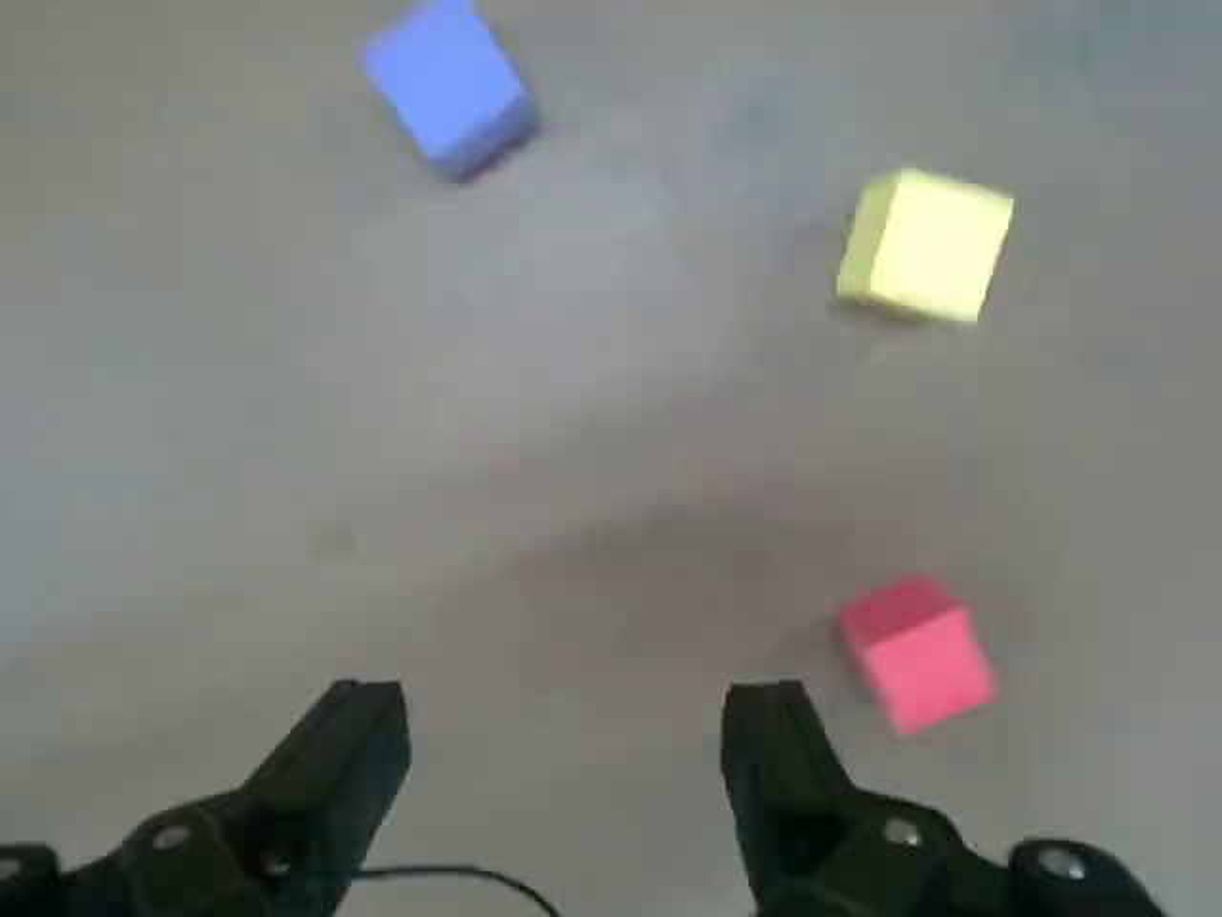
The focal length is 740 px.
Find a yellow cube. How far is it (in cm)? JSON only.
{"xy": [927, 237], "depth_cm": 37.4}
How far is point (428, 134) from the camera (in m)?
0.361
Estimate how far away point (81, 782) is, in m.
0.498
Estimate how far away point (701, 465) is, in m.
0.460
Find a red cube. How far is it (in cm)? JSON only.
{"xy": [909, 631], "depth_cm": 42.5}
